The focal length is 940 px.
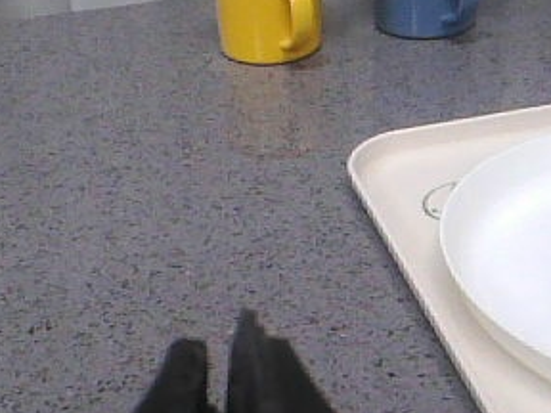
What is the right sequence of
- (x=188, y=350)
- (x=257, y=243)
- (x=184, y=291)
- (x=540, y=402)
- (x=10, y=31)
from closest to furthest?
(x=188, y=350), (x=540, y=402), (x=184, y=291), (x=257, y=243), (x=10, y=31)

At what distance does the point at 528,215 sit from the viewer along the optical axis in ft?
1.397

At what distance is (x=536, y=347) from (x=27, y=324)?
0.200 meters

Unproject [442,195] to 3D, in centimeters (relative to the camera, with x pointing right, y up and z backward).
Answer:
(7.9, 0.5, -44.8)

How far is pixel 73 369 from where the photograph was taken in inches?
14.13

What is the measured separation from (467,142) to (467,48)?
0.134m

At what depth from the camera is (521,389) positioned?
1.102 ft

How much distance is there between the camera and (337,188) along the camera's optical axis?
1.521 feet

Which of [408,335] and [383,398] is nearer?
[383,398]

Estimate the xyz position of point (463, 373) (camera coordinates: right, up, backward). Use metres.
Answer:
(0.066, -0.058, -0.332)

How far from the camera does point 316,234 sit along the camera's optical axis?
429 millimetres

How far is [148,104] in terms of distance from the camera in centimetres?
55.9

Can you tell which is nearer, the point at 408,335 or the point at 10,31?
the point at 408,335

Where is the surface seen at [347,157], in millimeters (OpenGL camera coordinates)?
(37, 25, -490)

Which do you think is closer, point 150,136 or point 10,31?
point 150,136

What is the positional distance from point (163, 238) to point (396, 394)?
0.475ft

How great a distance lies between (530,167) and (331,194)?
3.67 inches

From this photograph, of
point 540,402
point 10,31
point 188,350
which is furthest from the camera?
point 10,31

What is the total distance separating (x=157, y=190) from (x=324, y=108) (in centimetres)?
12.2

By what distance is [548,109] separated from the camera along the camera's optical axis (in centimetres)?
49.3

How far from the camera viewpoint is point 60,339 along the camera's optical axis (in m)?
0.375

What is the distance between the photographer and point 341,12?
0.671 meters

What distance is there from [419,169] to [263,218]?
0.281ft
